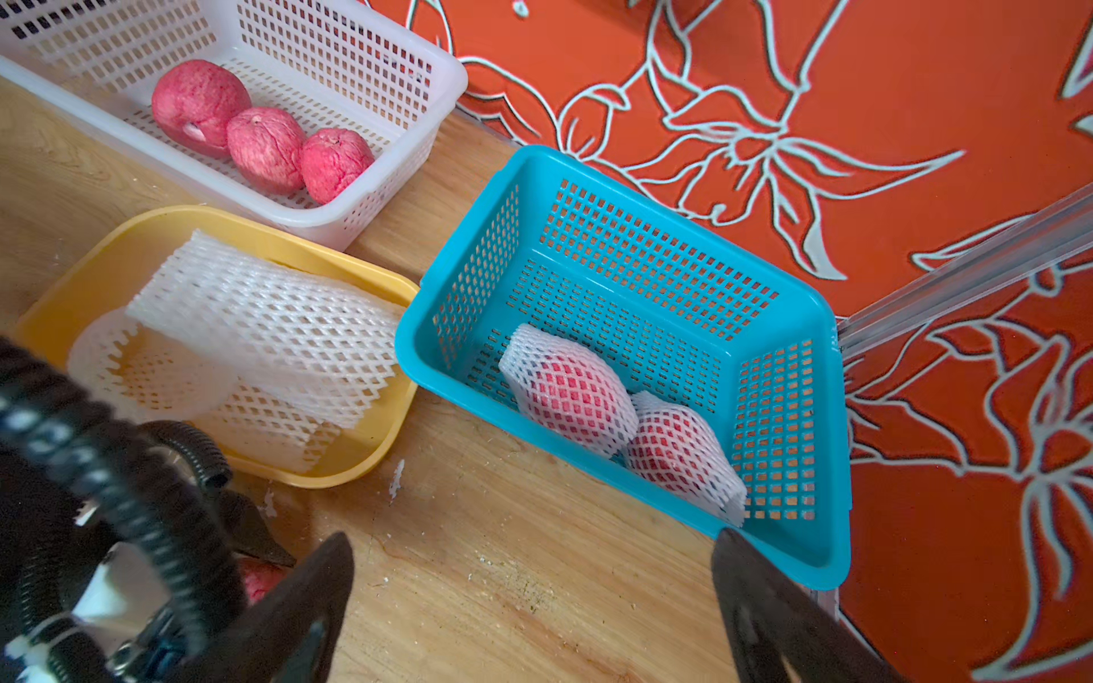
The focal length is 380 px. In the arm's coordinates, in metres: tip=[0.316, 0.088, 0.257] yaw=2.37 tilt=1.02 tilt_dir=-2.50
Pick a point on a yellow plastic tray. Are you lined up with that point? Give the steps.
Yellow plastic tray: at (104, 280)
Spot straight below the gripper: (457, 569)
Error right in the image ≈ -0.279 m
Error up in the image ≈ 0.165 m
Image right, in the arm's axes = (cos(yaw), sin(yaw)) = (cos(2.37), sin(2.37)) = (-0.717, 0.697)
Image up, in the arm's axes = (-sin(yaw), cos(yaw)) = (-0.697, -0.717)
Move = error right × image right + error up × image up = -0.279 × (-0.717, 0.697) + 0.165 × (-0.697, -0.717) = (0.085, -0.313) m
New position = tip + move = (0.316, 0.088) + (0.085, -0.313) = (0.401, -0.225) m
Length of the move = √(0.085² + (-0.313)²) = 0.324 m
Lined up (within 0.02 m)? 0.324 ≥ 0.02, so no
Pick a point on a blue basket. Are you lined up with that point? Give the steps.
Blue basket: at (563, 254)
Spot straight below the gripper: (457, 569)
Error right in the image ≈ 0.087 m
Error up in the image ≈ 0.297 m
Image right, in the arm's axes = (cos(yaw), sin(yaw)) = (cos(2.37), sin(2.37)) = (-0.717, 0.697)
Image up, in the arm's axes = (-sin(yaw), cos(yaw)) = (-0.697, -0.717)
Move = error right × image right + error up × image up = 0.087 × (-0.717, 0.697) + 0.297 × (-0.697, -0.717) = (-0.269, -0.152) m
New position = tip + move = (0.316, 0.088) + (-0.269, -0.152) = (0.047, -0.064) m
Length of the move = √((-0.269)² + (-0.152)²) = 0.309 m
Lined up (within 0.02 m)? 0.309 ≥ 0.02, so no
